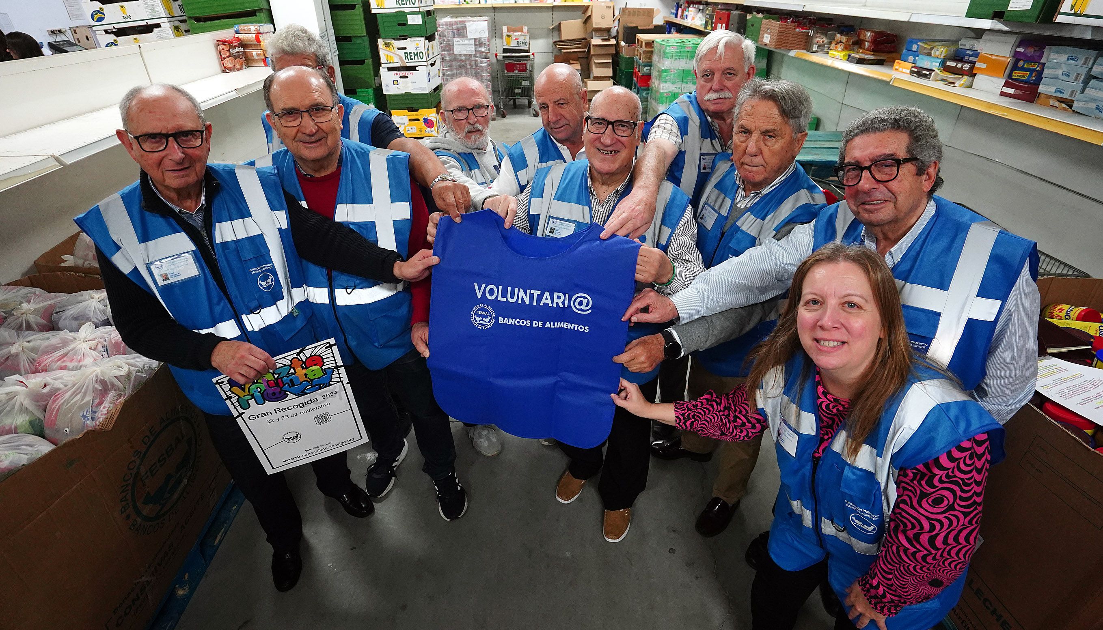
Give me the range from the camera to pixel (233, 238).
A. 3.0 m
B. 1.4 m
B
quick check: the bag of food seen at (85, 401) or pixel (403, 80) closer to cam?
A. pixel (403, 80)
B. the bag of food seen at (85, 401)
B
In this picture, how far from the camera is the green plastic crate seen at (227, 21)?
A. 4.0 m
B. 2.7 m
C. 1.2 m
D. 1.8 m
A
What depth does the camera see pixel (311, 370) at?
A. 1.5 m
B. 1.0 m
A
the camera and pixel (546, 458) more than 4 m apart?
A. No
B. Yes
A
